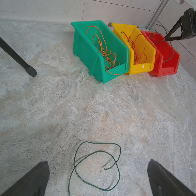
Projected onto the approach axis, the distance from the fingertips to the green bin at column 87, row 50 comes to 10.8 inches.
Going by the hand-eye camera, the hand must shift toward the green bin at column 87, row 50 up.
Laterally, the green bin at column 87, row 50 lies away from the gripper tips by 1.3 inches left.
